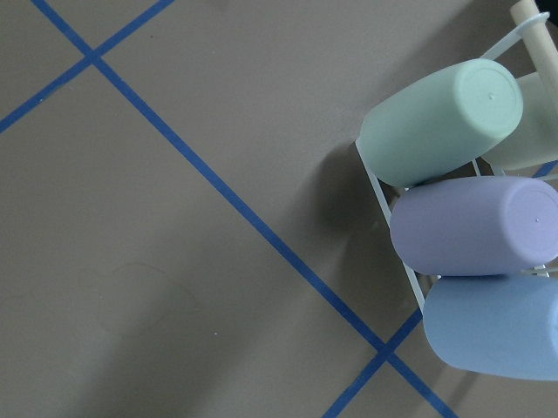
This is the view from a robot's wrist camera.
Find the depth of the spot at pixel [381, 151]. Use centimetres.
31.6 cm
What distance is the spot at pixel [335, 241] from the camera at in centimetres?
38.5 cm
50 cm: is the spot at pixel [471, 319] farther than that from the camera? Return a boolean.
False
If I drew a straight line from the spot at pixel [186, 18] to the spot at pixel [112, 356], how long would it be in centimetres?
33.1 cm
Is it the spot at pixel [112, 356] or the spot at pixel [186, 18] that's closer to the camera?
The spot at pixel [112, 356]
